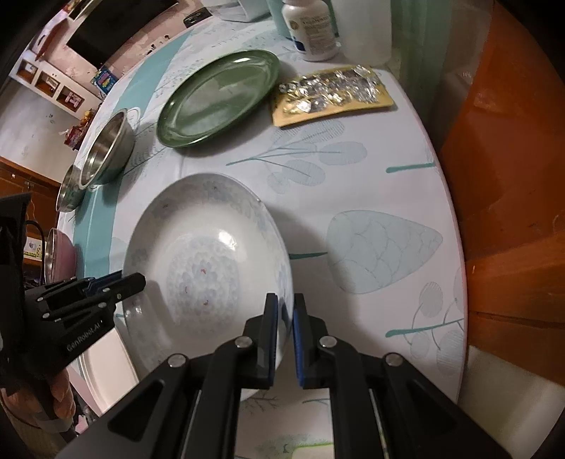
<question>I need to know which of the spot at (386, 326) and the spot at (252, 325) is farther from the camera.
Options: the spot at (252, 325) | the spot at (386, 326)</question>
<answer>the spot at (386, 326)</answer>
<question>Is distance camera to the spot at (140, 249) smaller than 30 cm?
Options: No | Yes</question>
<answer>Yes</answer>
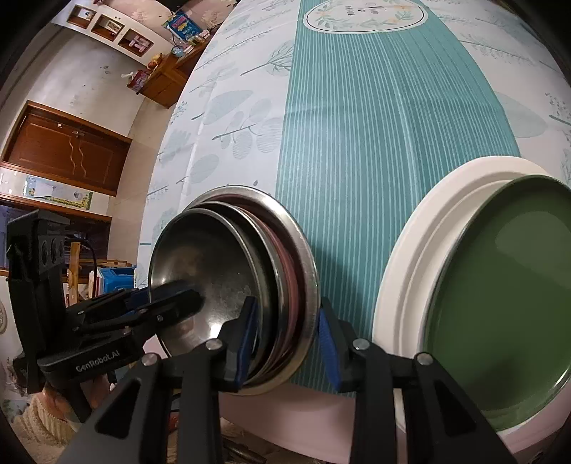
<question>I need to know which of the spot at (259, 374) and the spot at (241, 157) is farther from the camera.
Options: the spot at (259, 374) | the spot at (241, 157)</question>
<answer>the spot at (241, 157)</answer>
<question>Is distance camera to the spot at (115, 180) smaller than 400 cm?
Options: Yes | No</question>
<answer>Yes</answer>
